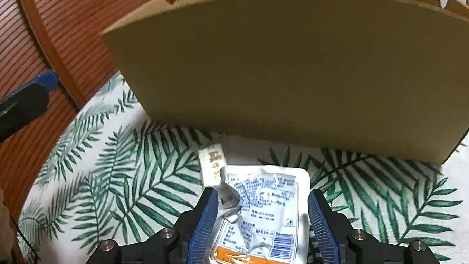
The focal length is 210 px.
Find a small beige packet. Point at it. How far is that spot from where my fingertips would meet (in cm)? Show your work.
Where the fingertips would meet: pixel (263, 196), depth ≈ 12.9 cm
Small beige packet: pixel (212, 164), depth ≈ 16.0 cm
Forward = object depth - fingertip depth = 16.0 - 12.9 = 3.1 cm
Right of the fingertips ≈ -3.9 cm
Down from the fingertips ≈ -1.6 cm
Total distance = √(forward² + right² + down²) = √(3.1² + (-3.9)² + (-1.6)²) = 5.2 cm
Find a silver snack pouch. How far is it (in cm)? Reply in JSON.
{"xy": [264, 219], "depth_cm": 12.8}
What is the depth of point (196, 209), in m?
0.096
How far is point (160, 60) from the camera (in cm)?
14.1
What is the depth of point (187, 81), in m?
0.153
